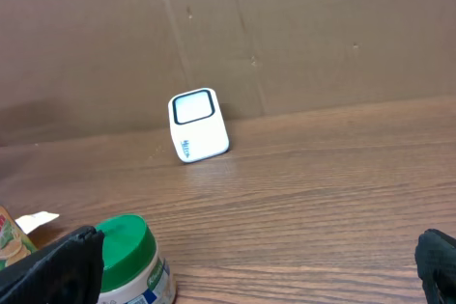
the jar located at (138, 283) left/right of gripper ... left
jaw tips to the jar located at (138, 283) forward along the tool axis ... 0.107 metres
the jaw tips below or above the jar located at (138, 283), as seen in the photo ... above
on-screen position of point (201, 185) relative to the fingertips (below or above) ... above
